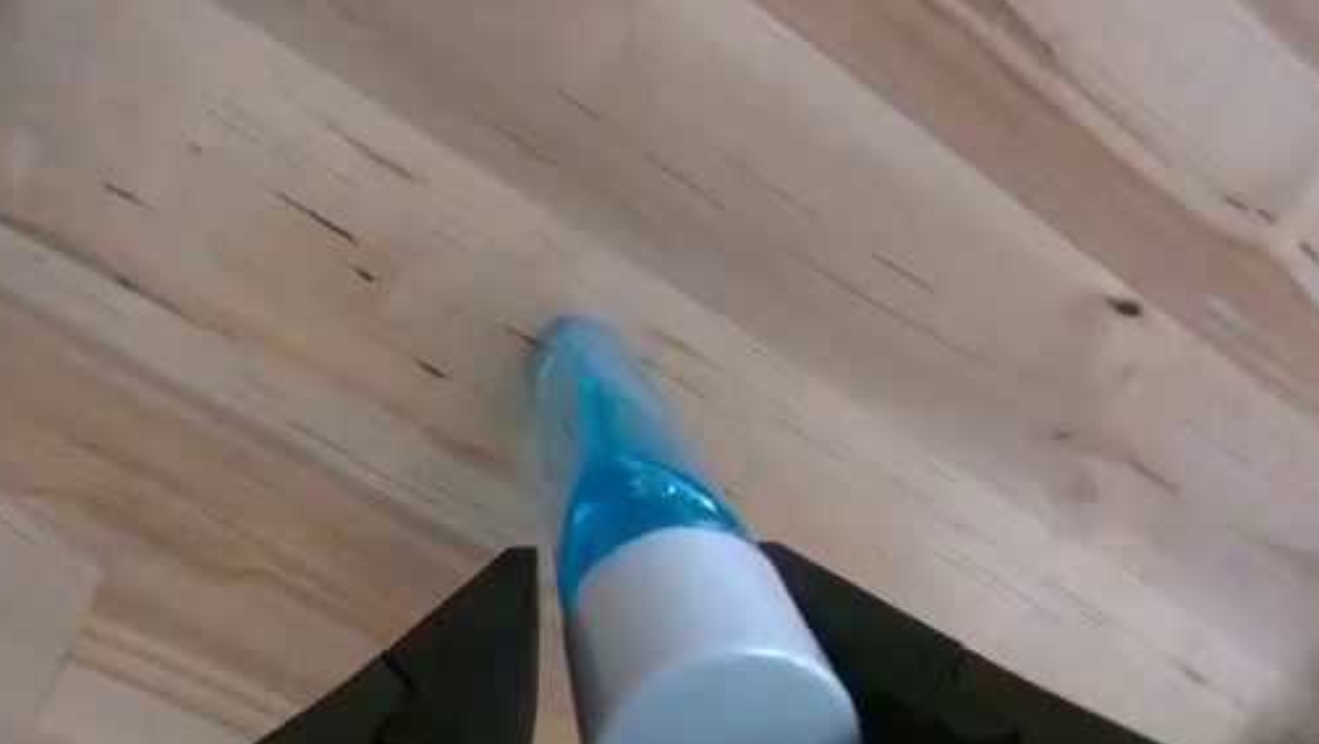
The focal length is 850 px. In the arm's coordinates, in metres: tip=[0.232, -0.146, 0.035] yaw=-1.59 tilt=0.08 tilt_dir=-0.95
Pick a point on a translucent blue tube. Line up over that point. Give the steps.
Translucent blue tube: pixel (629, 491)
Where the gripper would land: (656, 573)
Gap right in the image ≈ -0.006 m
Gap up in the image ≈ 0.018 m
Image right, in the arm's axes = (cos(yaw), sin(yaw)) = (cos(-1.59), sin(-1.59)) = (-0.019, -1.000)
Image up, in the arm's axes = (-sin(yaw), cos(yaw)) = (1.000, -0.019)
Move = gap right · image right + gap up · image up = -0.006 · (-0.019, -1.000) + 0.018 · (1.000, -0.019) = (0.018, 0.006) m
New position = tip + move = (0.232, -0.146) + (0.018, 0.006) = (0.250, -0.140) m
Distance to move = √(0.018² + 0.006²) = 0.019 m
Lined up before moving (within 0.02 m)? 0.019 < 0.02, so yes
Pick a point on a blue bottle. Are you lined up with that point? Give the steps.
Blue bottle: pixel (710, 695)
Where the gripper would land: (656, 573)
Gap right in the image ≈ -0.002 m
Gap up in the image ≈ 0.012 m, ignoring height (the point only appears below the landing spot because of the viewpoint)
Image right, in the arm's axes = (cos(yaw), sin(yaw)) = (cos(-1.59), sin(-1.59)) = (-0.019, -1.000)
Image up, in the arm's axes = (-sin(yaw), cos(yaw)) = (1.000, -0.019)
Move = gap right · image right + gap up · image up = -0.002 · (-0.019, -1.000) + 0.012 · (1.000, -0.019) = (0.012, 0.002) m
New position = tip + move = (0.232, -0.146) + (0.012, 0.002) = (0.244, -0.144) m
Distance to move = √(0.012² + 0.002²) = 0.012 m
Lined up (within 0.02 m)? 0.012 < 0.02, so yes
